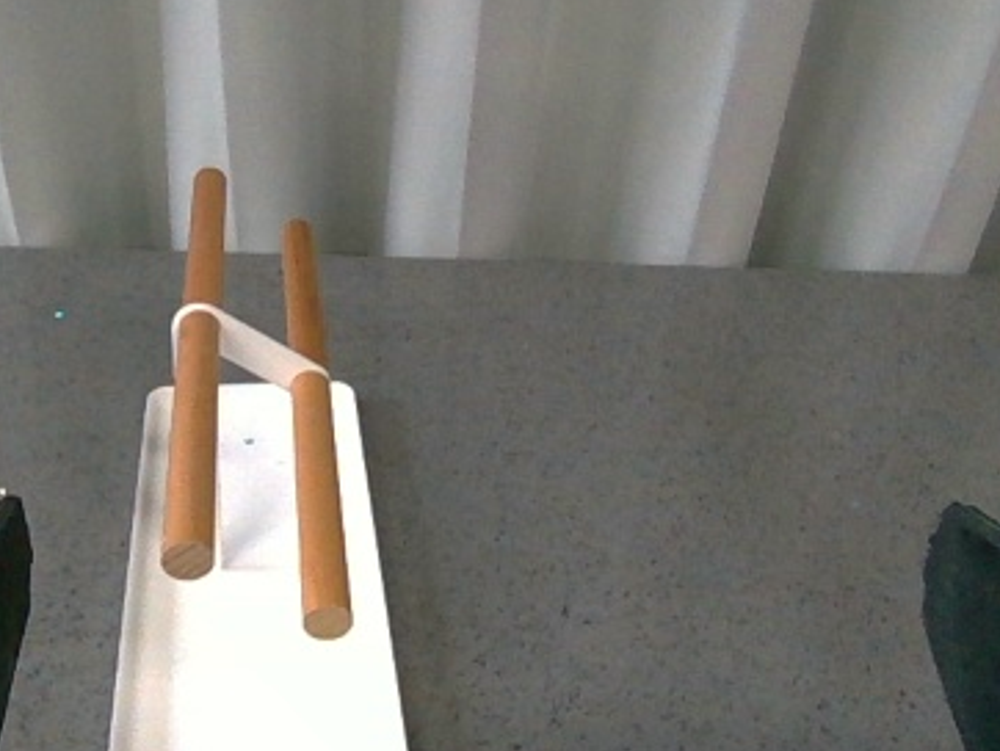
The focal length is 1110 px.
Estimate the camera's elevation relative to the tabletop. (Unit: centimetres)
about 35.4 centimetres
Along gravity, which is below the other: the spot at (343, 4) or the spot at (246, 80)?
the spot at (246, 80)
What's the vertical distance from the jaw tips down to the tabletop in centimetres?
about 28.3 centimetres
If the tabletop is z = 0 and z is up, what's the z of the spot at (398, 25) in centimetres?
about 15.6 centimetres
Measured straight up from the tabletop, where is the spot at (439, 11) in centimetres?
about 17.1 centimetres
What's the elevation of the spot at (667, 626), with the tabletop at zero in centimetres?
about 0.0 centimetres
